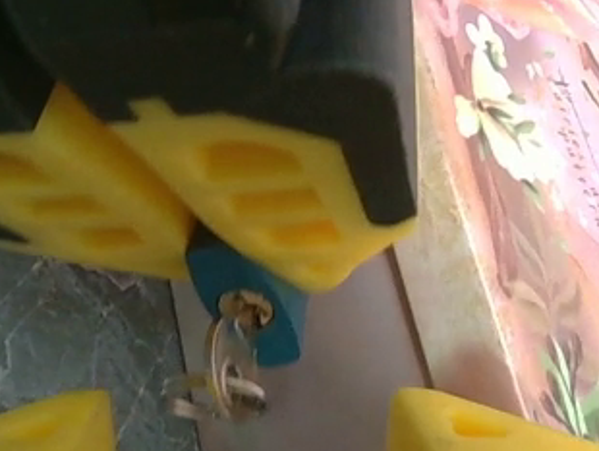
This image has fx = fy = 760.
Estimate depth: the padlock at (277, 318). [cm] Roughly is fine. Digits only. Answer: 11
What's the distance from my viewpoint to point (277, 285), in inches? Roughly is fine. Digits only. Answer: 4
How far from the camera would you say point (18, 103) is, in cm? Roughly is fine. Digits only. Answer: 6
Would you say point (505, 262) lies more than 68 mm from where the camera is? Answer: Yes
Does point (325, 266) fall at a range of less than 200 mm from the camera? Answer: Yes
